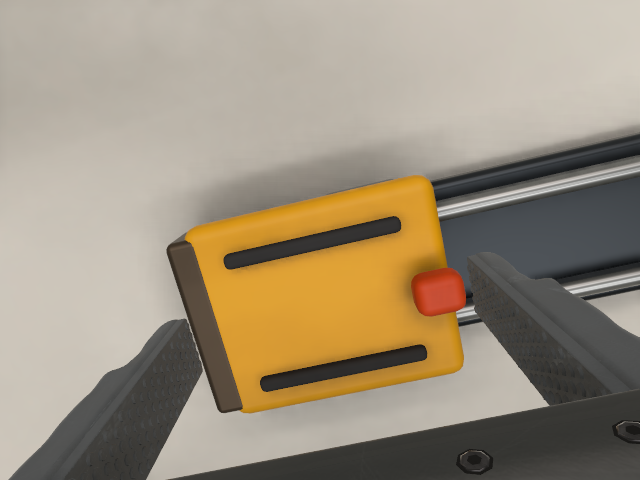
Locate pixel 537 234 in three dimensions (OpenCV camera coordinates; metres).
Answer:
(0.123, -0.003, 0.262)

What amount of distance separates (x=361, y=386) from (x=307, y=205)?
0.102 m

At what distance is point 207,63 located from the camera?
259mm

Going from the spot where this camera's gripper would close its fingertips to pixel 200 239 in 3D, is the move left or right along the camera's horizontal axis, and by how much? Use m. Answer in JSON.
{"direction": "left", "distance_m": 0.064}

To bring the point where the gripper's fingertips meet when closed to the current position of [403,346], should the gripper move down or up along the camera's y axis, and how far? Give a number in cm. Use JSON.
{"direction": "down", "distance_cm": 2.6}

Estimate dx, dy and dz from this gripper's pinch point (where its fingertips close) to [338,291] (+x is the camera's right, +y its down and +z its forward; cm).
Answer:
(0.5, -0.3, 5.4)

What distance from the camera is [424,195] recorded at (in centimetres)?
22.5

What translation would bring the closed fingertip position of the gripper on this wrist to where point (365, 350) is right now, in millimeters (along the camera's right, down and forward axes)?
(20, 28, 62)

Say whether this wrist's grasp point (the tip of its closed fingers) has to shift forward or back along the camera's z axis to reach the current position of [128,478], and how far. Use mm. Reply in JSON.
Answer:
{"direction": "back", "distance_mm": 61}

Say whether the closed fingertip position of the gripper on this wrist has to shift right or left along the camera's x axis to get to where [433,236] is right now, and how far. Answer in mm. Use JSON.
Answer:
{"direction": "right", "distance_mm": 52}

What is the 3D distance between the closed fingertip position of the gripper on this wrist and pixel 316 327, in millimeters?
62

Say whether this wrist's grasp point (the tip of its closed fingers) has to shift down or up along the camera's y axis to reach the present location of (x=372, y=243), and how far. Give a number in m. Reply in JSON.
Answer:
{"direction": "up", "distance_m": 0.028}

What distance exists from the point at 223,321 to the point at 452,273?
11.8 cm

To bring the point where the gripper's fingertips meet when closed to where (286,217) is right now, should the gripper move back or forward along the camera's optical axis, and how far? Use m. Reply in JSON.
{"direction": "forward", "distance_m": 0.047}

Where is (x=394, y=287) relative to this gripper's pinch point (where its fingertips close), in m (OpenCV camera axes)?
(0.034, -0.006, 0.053)

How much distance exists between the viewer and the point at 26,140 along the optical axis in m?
0.271

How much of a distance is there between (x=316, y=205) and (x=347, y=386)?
9.9 cm

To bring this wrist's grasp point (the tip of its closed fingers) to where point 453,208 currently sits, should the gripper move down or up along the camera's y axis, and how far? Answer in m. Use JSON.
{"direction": "up", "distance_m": 0.046}

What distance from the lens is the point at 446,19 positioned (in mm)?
250

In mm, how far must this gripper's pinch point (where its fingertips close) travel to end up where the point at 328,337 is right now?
64
